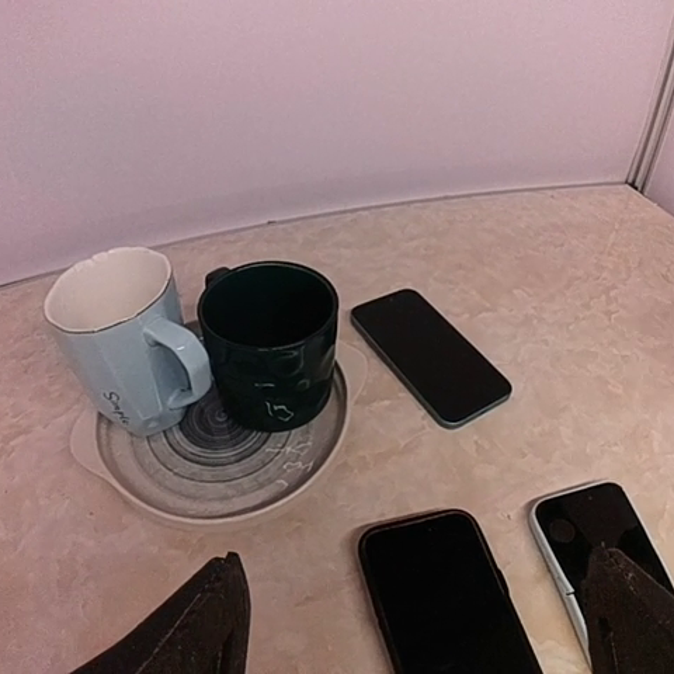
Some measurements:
If the screen darkens row by row starting at the top, which of the dark green mug or the black phone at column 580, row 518 goes dark first? -> The dark green mug
Poking the black phone so it drifts away from the dark green mug: left or right side, as the camera sees it? -> Left
Putting the dark green mug and the black phone in a lunchbox without changing their sideways order in the image, on which side does the dark green mug end up: right or left? -> Left
If you spun the picture half a turn, which of the black phone or the dark green mug would sit higher in the frame? -> The black phone
